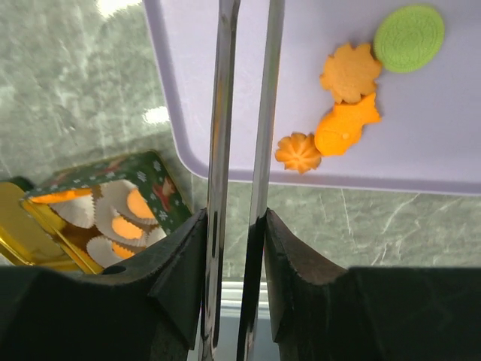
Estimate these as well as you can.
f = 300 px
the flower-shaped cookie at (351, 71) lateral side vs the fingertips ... right
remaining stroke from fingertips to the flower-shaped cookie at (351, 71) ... 121 millimeters
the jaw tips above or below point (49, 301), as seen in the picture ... above
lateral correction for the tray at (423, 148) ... right
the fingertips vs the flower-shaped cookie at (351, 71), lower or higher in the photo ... lower
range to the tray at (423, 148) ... 254 millimeters
